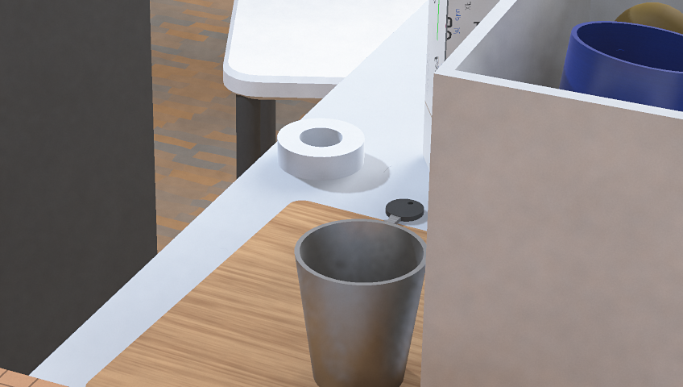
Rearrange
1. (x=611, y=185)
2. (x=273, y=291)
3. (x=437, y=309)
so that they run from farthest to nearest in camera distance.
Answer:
(x=273, y=291) → (x=437, y=309) → (x=611, y=185)

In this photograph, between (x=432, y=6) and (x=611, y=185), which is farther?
(x=432, y=6)

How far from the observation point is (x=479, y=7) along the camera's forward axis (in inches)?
53.36

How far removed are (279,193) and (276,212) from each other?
28 millimetres

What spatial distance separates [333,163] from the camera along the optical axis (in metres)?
1.435

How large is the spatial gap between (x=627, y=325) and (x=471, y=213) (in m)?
0.106

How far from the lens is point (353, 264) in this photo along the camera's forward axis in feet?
3.989

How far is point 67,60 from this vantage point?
6.001 feet

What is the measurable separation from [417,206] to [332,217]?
0.061 meters

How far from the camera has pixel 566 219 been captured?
1.085 metres

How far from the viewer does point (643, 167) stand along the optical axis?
1.053 meters

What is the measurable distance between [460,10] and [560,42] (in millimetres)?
94

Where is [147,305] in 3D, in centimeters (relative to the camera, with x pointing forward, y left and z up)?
(128.3, 12.5, -7.2)

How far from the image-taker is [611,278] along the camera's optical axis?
1.090 m

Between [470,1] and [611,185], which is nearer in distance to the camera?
[611,185]

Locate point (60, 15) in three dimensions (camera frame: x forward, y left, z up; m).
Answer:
(1.800, 0.254, 0.161)

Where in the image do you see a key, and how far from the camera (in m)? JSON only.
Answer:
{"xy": [403, 210], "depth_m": 1.393}

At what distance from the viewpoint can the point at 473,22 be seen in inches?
53.54
